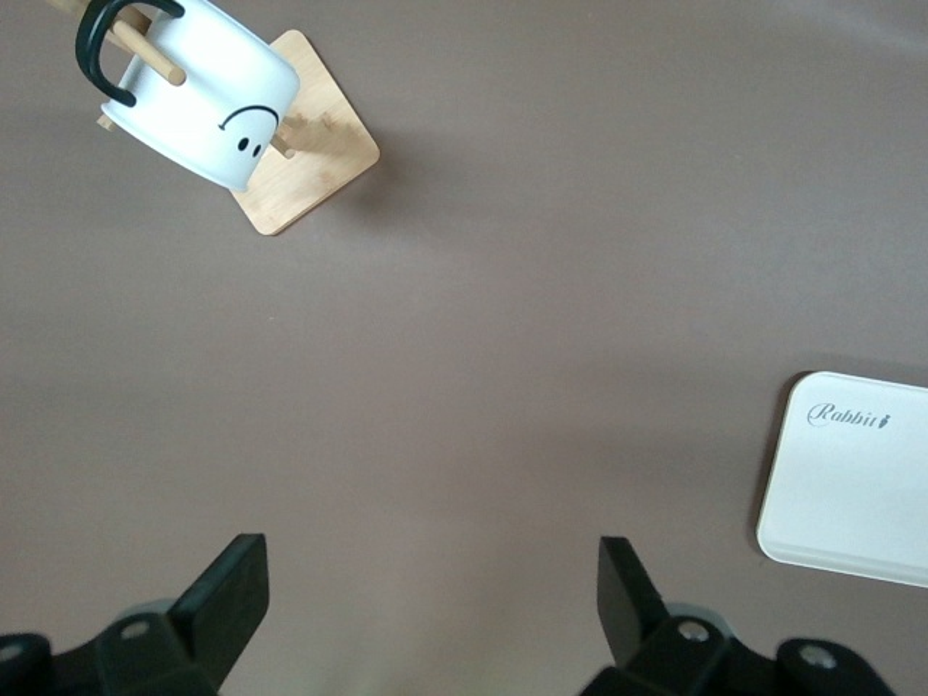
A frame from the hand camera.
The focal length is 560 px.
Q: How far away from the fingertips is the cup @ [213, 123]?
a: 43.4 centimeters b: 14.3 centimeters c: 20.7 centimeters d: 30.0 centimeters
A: d
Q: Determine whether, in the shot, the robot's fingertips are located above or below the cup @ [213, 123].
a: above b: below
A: b
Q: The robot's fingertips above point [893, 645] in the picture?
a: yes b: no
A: a
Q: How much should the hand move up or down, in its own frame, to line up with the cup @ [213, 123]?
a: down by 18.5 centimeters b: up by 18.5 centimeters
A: b
